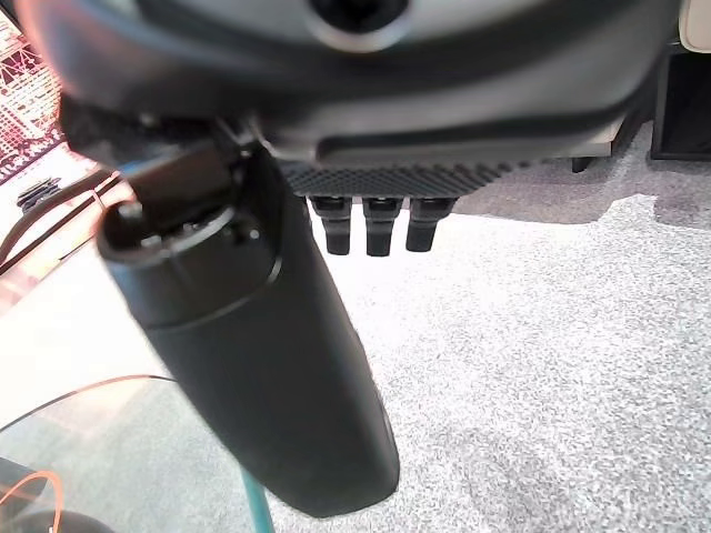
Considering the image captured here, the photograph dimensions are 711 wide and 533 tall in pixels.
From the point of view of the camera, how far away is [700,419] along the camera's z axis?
1.211ft

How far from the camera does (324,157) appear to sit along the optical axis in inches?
2.25

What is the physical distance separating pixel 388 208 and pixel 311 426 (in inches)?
3.12

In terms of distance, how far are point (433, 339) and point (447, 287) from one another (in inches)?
4.85

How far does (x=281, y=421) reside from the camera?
77 mm

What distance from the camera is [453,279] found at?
68.1cm

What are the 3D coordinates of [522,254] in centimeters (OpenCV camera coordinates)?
(32.9, -4.4, 64.0)

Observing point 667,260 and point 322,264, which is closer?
point 322,264

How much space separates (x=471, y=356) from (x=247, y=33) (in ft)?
1.881

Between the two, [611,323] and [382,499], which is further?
[611,323]

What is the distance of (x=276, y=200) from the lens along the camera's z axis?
6.5cm

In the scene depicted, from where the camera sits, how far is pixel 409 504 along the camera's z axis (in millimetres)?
454

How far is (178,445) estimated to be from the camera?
2.367ft

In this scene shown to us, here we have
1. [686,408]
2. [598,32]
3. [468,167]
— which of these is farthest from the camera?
[686,408]

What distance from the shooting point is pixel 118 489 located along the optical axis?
714 mm

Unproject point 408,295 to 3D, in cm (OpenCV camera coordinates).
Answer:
(12.2, 3.8, 71.3)

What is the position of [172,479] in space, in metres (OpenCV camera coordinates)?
(-0.351, 0.397, 0.664)

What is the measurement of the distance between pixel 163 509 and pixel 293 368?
2.500ft

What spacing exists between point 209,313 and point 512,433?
0.503m

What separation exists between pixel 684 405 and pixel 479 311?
28.4 centimetres

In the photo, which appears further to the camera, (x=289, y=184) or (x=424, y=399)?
(x=424, y=399)

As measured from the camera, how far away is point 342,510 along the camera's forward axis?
0.098 metres

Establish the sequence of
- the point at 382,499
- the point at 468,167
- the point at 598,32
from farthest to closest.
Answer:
the point at 382,499, the point at 468,167, the point at 598,32
